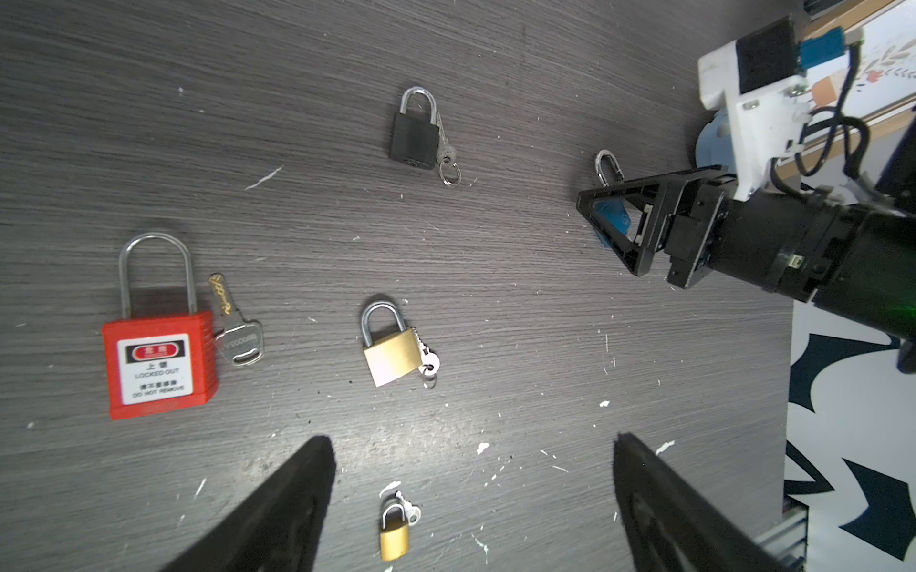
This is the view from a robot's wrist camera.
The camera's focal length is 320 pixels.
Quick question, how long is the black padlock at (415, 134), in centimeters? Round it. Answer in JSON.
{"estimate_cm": 6}
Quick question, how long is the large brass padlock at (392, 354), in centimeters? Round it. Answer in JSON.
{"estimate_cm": 5}
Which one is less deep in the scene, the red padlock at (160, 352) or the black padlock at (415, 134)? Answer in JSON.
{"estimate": "red padlock"}
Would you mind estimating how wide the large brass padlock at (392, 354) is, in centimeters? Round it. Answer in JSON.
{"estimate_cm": 3}
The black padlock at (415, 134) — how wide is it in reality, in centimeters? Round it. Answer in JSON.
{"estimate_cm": 3}
